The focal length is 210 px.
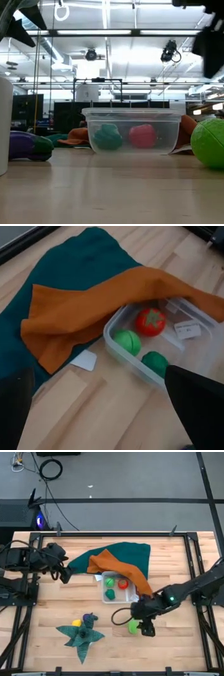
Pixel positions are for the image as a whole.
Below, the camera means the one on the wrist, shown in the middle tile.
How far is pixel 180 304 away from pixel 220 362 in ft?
0.507

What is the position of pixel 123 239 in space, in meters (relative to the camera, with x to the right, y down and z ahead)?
(0.027, -0.251, 0.543)

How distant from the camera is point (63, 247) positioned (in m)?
0.463

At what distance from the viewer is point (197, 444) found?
88mm

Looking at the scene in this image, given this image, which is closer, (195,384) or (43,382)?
(195,384)

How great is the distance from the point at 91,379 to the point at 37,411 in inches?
4.11

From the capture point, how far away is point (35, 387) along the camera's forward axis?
1.056 ft

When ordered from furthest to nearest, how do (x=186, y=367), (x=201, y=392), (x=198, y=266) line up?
(x=198, y=266), (x=186, y=367), (x=201, y=392)

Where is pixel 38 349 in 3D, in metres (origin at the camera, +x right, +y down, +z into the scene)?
(-0.125, 0.019, 0.339)

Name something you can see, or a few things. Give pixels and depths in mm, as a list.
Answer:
- white card [84, 360]: 370 mm
- red tomato [150, 321]: 390 mm

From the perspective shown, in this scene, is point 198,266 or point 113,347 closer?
point 113,347

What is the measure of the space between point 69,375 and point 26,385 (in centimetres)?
27.1

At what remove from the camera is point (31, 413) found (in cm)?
30.9

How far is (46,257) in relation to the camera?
429 mm

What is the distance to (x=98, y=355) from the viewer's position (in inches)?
15.10

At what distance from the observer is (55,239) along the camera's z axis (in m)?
0.482

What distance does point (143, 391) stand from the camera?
1.246 ft

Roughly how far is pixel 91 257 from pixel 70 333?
22.2 cm
